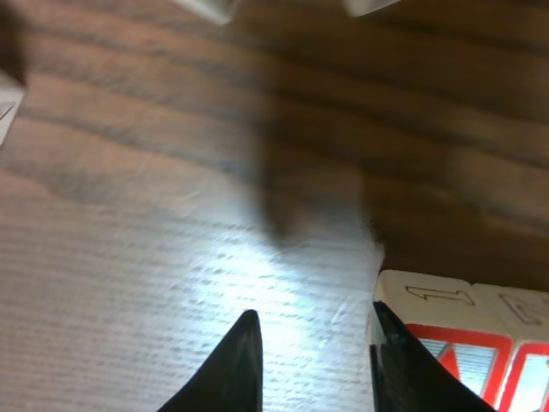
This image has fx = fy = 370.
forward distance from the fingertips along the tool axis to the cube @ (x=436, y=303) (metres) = 0.010
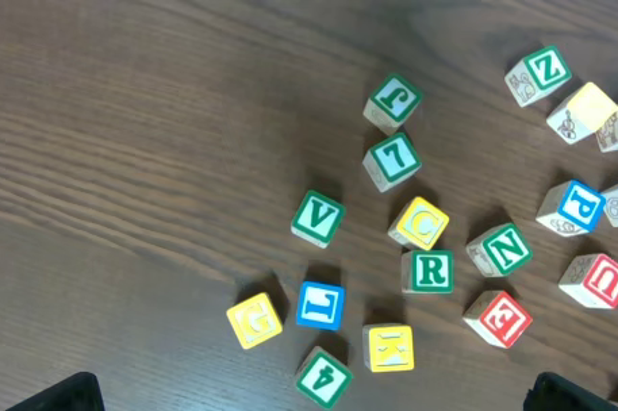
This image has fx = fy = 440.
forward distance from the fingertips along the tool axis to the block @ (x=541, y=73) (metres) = 0.289
